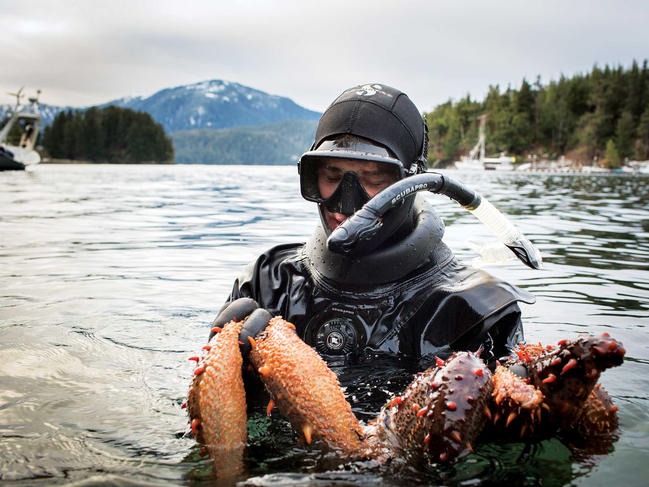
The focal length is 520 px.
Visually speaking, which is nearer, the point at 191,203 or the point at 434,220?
the point at 434,220

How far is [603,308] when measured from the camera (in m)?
4.63

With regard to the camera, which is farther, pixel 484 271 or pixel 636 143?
pixel 636 143

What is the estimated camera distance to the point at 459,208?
48.2 feet

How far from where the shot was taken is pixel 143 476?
5.98 feet

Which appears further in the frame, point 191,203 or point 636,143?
point 636,143

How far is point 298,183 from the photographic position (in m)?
32.0

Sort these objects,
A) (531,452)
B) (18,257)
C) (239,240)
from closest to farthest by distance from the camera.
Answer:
1. (531,452)
2. (18,257)
3. (239,240)

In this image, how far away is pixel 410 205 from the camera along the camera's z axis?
303 centimetres

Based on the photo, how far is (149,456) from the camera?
1979 mm

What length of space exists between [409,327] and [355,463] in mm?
1072

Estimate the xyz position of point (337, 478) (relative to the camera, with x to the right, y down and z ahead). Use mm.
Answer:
(44, 792, 1752)

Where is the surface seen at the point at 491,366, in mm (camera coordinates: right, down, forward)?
(810, 593, 2518)

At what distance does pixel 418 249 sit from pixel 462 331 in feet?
1.65

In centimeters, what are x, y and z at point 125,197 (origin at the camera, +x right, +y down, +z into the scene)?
(-677, -157, 1764)

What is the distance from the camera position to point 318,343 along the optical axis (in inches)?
111

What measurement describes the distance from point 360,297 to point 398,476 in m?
1.21

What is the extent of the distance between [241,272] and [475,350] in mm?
1471

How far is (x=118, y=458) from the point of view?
77.1 inches

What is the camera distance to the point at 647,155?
70.1m

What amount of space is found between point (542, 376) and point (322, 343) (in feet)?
4.13

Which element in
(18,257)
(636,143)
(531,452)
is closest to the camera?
(531,452)

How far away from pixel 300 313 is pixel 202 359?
3.37 feet
